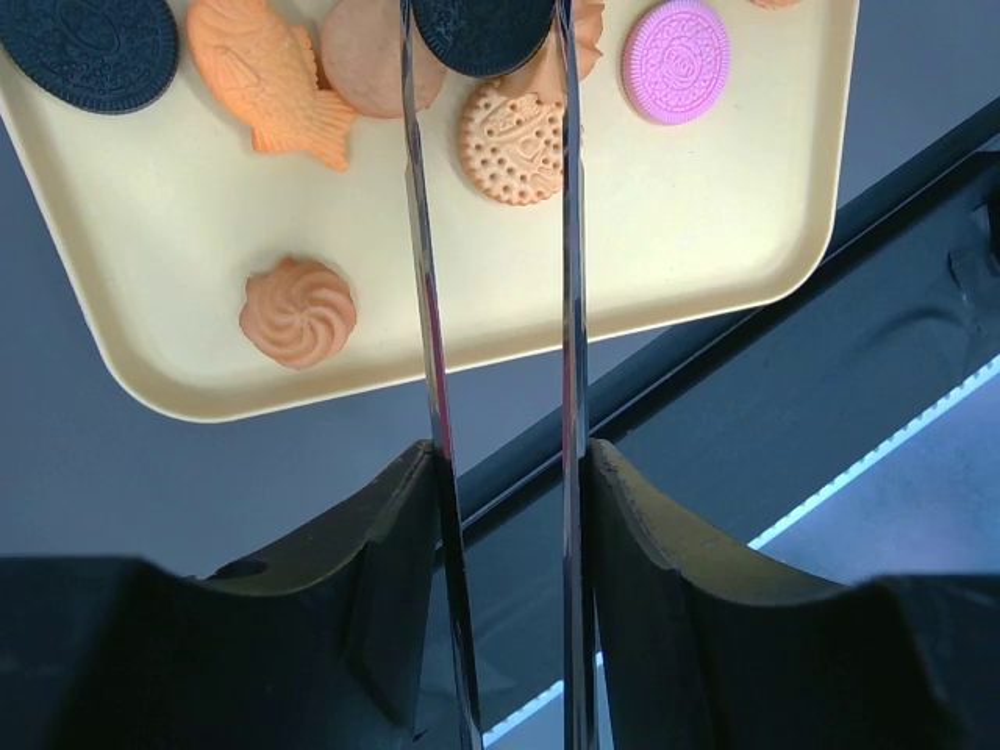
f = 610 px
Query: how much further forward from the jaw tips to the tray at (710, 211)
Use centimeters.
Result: 15.1 cm
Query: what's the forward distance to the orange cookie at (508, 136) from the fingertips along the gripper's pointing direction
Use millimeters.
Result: 130 mm
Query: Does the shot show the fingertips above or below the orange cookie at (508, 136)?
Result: below
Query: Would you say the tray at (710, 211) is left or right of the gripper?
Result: right
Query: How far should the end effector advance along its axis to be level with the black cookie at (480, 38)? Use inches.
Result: 4.9 in
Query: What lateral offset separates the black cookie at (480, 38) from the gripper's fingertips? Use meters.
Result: 0.011 m to the left
